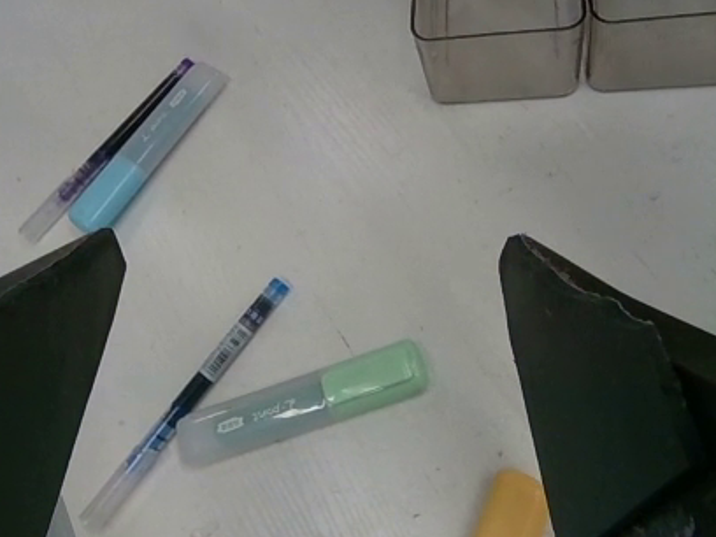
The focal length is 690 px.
Prompt: If the photo were cut vertically halfway between the orange highlighter seen at (511, 523) and the green highlighter seen at (367, 383), would the green highlighter seen at (367, 383) be on the left or right piece?
Response: Left.

Prompt: Suppose something hits the green highlighter seen at (367, 383) on the side next to the orange highlighter seen at (511, 523). Does the green highlighter seen at (367, 383) move right or left in the image?
Response: Left.

Prompt: Treating the picture as a map oriented with south at the top, which is further south: the green highlighter seen at (367, 383) or the orange highlighter seen at (511, 523)?
Response: The green highlighter.

Prompt: If you rotated this photo by 180 degrees, would the green highlighter seen at (367, 383) be the lower of the two, compared with the orange highlighter seen at (511, 523)?
Response: Yes.

